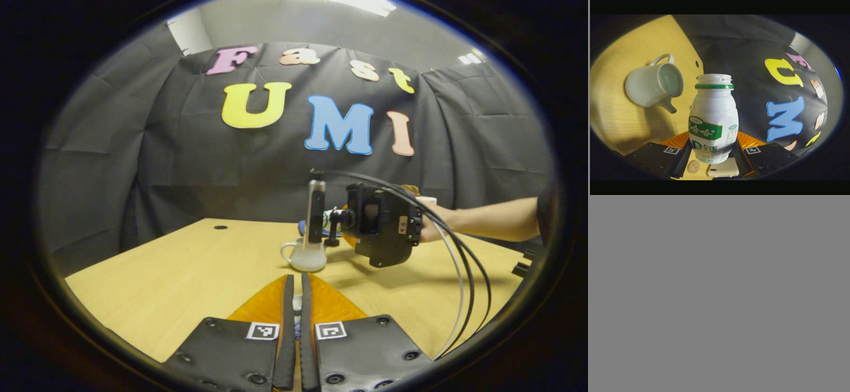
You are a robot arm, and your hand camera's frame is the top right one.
In three-dimensional space, how far apart are the spot at (x=757, y=65) and the spot at (x=716, y=157)? Round it. Say it as you would aloud. -> sixty-six centimetres
In three-dimensional space, how far apart are the spot at (x=758, y=147) and the spot at (x=749, y=142)? Round it. Say it as you would aloud. -> two centimetres
In three-dimensional space, how far apart are the spot at (x=755, y=130) and the spot at (x=707, y=111)? Round it. Say it as you would aloud. -> forty-four centimetres
Identify whichever of the spot at (x=755, y=130) and the spot at (x=716, y=157) lies farther from the camera. -> the spot at (x=755, y=130)
Give me the range from the camera to the spot at (x=707, y=111). Round it. Say it as you would aloud. -> eight centimetres
